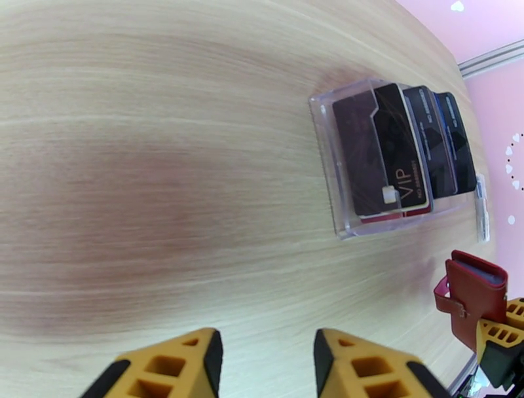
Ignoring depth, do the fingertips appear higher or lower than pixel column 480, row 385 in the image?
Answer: The fingertips are higher in the image.
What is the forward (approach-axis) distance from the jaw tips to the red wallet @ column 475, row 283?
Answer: 5.5 cm more.
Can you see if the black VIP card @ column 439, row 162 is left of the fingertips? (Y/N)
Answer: N
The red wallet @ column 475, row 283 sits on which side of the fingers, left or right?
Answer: Right, no doubt.
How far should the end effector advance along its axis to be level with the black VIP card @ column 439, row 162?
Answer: Looks like 10.4 cm.
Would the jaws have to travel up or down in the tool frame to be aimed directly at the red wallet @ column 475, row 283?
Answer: Go down.
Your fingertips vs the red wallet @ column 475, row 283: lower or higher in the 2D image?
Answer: In the 2D image, the fingertips appear lower than the red wallet @ column 475, row 283.
